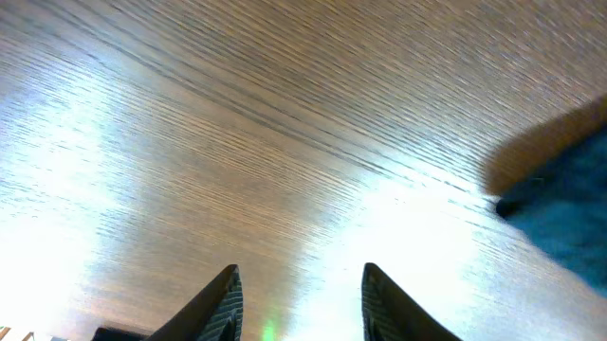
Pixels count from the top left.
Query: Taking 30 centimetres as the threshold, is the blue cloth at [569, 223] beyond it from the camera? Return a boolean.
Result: false
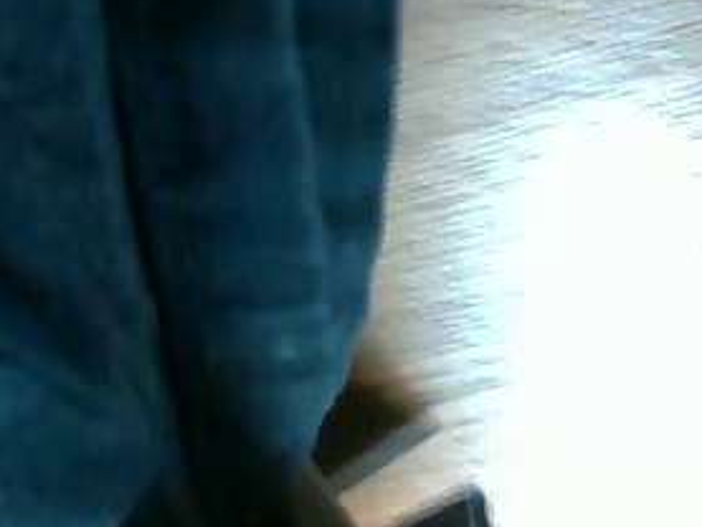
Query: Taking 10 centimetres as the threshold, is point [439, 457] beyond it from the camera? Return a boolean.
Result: true
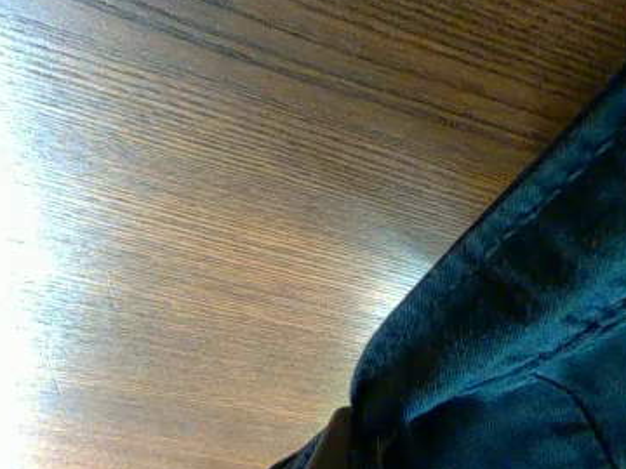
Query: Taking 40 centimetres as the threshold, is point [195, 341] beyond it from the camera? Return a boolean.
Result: false
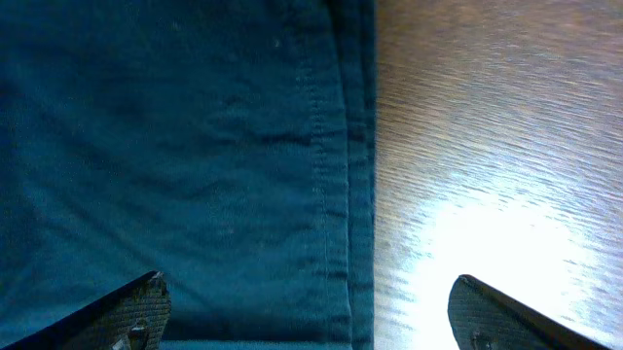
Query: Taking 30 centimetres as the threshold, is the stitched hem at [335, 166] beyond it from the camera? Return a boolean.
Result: false
